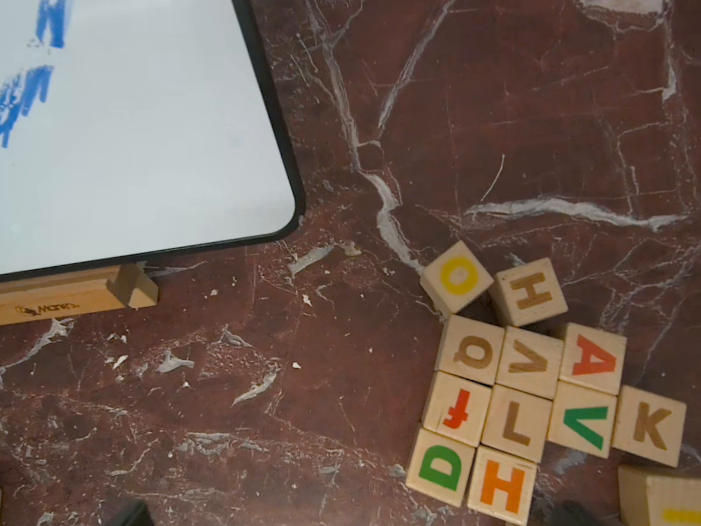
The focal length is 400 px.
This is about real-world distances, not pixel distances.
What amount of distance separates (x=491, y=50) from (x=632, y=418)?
238 mm

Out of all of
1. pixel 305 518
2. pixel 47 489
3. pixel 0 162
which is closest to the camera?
pixel 0 162

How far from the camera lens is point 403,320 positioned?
0.26 m

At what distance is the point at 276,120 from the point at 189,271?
0.486 ft

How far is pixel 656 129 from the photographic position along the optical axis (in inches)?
10.51

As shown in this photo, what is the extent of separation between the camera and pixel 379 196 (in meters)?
0.28

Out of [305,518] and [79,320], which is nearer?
[305,518]

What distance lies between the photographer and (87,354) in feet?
0.91

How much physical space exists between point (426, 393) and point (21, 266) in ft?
0.81

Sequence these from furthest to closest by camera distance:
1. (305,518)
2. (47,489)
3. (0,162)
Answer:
1. (47,489)
2. (305,518)
3. (0,162)

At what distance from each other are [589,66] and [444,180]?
0.12m

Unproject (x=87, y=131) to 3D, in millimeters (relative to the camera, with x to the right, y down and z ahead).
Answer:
(-114, -52, 179)

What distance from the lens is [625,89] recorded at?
276 mm

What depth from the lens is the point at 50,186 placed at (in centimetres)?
19.8

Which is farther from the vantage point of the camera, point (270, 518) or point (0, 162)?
point (270, 518)

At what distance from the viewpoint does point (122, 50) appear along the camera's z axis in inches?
6.19

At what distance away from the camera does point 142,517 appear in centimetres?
8.9

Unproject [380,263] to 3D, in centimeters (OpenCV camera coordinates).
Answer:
(2.0, 0.1, 26.8)

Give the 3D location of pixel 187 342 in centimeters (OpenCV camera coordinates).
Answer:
(-11.0, 5.1, 27.2)

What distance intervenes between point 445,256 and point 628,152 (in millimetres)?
143

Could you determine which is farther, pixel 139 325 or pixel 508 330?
pixel 139 325

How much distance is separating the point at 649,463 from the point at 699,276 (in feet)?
0.35

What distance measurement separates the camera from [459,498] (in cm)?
20.1
